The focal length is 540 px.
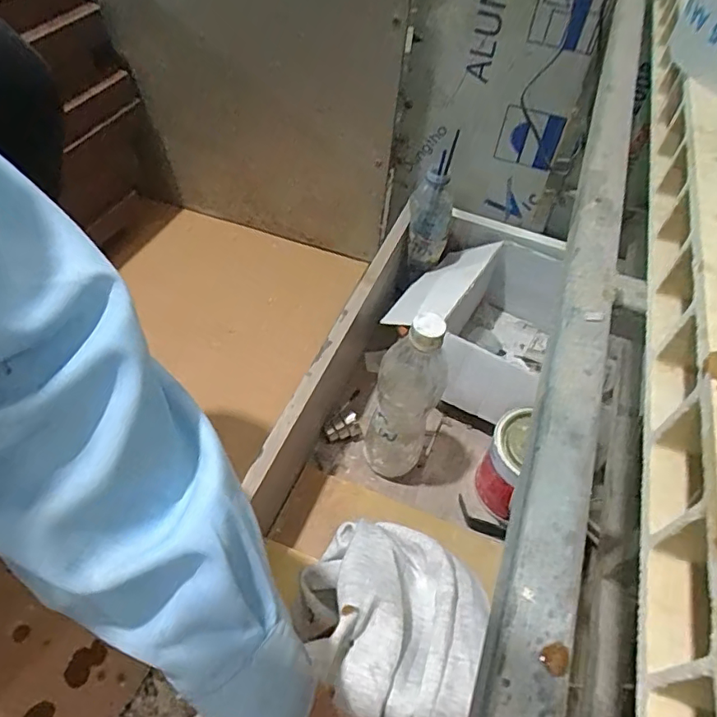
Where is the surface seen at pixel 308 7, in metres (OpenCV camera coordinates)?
(-0.059, -0.417, 0.648)

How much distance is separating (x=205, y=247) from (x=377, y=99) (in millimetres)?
448

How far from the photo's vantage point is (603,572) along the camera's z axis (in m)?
0.411

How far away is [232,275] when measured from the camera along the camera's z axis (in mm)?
1047

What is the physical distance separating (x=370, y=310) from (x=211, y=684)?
554 millimetres

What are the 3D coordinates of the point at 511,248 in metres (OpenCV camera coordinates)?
(0.212, -0.153, 0.758)

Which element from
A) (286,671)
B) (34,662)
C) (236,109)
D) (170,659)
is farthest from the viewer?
(236,109)

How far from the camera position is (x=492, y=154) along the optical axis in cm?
76.1

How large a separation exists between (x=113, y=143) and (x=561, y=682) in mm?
1008

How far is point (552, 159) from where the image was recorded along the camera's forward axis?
0.710 m

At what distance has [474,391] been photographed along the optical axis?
68.5cm

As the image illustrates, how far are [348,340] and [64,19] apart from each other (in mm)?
610

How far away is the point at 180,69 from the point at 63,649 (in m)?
0.745

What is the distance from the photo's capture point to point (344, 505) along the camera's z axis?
2.109ft

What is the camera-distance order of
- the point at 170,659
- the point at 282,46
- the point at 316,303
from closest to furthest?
1. the point at 170,659
2. the point at 282,46
3. the point at 316,303

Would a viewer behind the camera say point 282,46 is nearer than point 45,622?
No

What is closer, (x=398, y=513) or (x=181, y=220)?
(x=398, y=513)

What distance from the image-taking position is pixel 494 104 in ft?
2.280

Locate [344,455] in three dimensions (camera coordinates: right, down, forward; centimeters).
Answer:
(-1.7, 12.2, 68.3)

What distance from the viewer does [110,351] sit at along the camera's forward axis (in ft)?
0.746

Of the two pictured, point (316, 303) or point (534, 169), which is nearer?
point (534, 169)

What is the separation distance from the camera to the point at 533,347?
81.0cm

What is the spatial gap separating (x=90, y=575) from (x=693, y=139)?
1.062 ft
